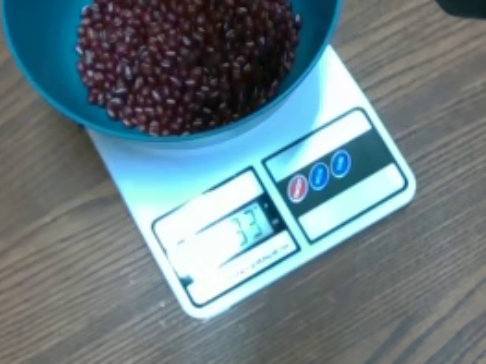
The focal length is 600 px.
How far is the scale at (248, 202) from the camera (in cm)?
34.8
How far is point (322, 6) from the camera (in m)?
0.304
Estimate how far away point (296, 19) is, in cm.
33.6
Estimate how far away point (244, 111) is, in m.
0.324
